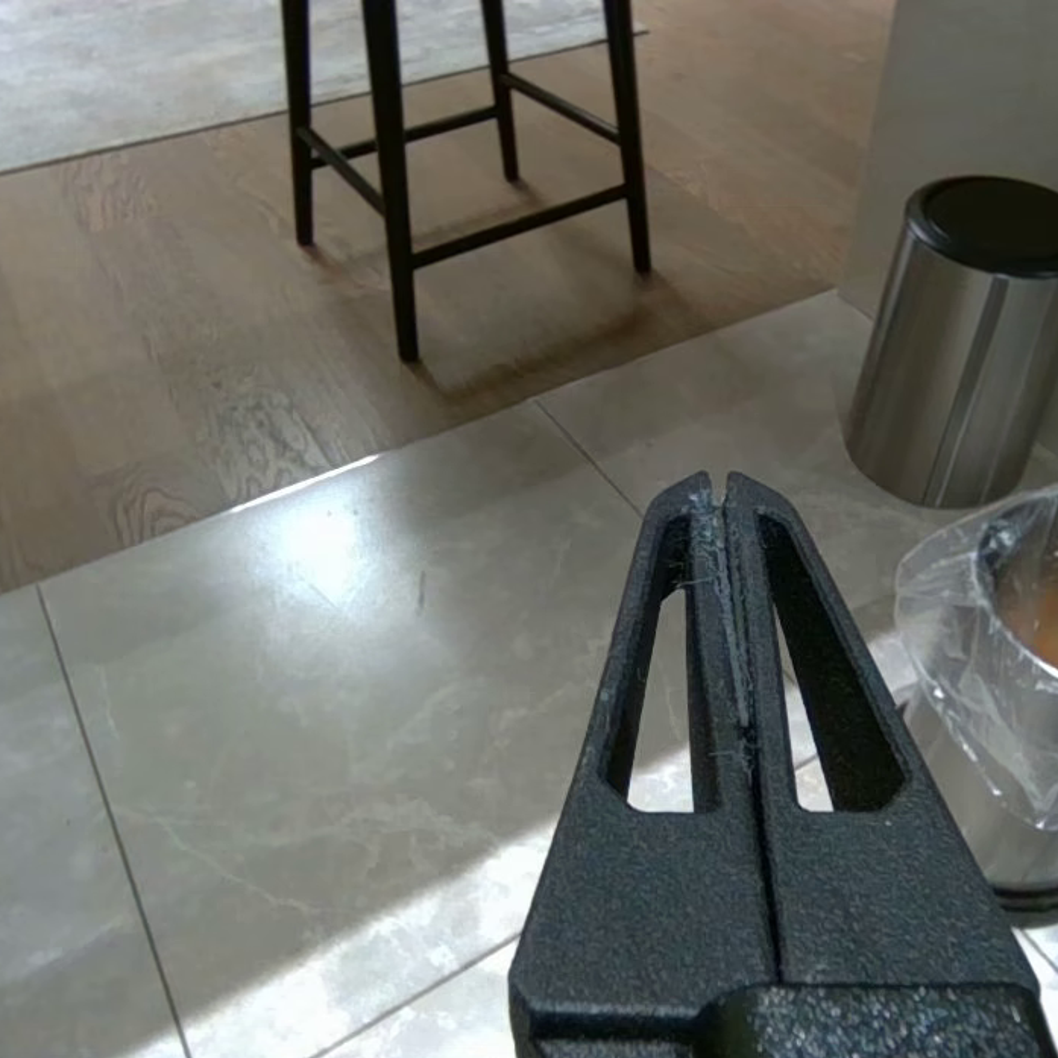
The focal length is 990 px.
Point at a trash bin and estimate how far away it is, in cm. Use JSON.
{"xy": [1001, 248], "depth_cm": 97.3}
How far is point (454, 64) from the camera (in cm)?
211.9
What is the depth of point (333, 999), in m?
0.77
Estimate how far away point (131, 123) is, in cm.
185.1
